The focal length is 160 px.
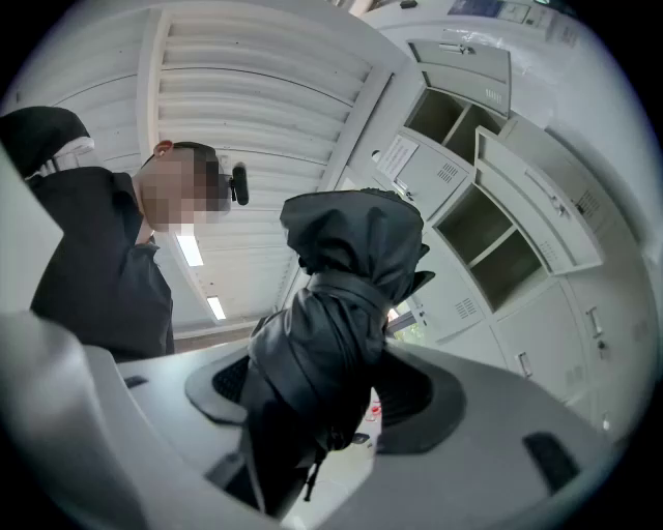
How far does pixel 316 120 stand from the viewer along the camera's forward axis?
4.282ft

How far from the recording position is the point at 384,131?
1.169 metres

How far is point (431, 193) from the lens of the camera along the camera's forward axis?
56.1cm

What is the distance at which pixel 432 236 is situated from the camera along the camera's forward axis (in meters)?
0.596

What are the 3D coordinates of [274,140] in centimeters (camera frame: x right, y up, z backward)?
(-54.9, 128.4, -133.5)

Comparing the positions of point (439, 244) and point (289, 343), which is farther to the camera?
point (439, 244)

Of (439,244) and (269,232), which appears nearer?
(439,244)

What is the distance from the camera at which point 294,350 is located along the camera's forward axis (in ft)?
0.260

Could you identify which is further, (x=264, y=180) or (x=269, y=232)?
(x=269, y=232)

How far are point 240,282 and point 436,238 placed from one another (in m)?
3.434

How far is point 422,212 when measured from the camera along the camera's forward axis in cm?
60.9

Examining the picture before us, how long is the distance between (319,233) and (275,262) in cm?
312.4

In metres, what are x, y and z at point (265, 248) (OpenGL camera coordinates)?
(-1.076, 0.263, -2.644)

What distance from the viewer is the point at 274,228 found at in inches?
92.80

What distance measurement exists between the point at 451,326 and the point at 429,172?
2.177ft

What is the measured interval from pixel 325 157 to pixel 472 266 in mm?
1889

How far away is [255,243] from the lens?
245.3cm

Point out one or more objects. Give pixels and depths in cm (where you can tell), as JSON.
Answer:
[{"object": "umbrella", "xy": [343, 311], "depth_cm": 8.9}, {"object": "grey lockers", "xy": [518, 187]}]
